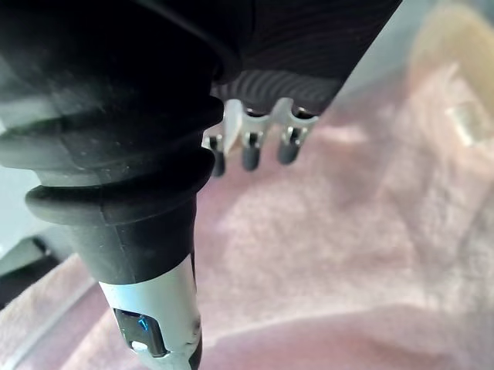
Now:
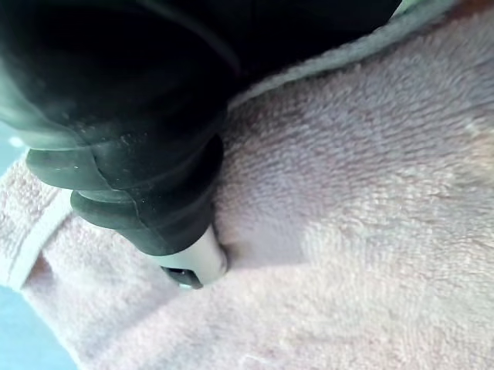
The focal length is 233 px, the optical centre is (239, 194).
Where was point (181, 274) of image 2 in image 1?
on the gripper
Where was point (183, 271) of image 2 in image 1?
on the gripper
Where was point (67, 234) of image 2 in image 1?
out of view
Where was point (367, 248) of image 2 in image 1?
out of view
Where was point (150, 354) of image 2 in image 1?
out of view
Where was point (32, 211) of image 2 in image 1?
out of view
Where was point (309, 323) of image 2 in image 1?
out of view
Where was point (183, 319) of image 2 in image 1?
out of view
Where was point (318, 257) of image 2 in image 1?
out of view
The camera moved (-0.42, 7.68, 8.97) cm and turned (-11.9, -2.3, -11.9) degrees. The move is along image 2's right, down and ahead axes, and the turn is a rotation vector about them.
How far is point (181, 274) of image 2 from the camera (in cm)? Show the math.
Same point in image 1: it moves with the camera, so can't triangulate
Depth by eye ≈ 9.4 cm
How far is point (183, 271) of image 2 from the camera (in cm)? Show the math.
Same point in image 1: it moves with the camera, so can't triangulate
Depth by eye ≈ 9.3 cm
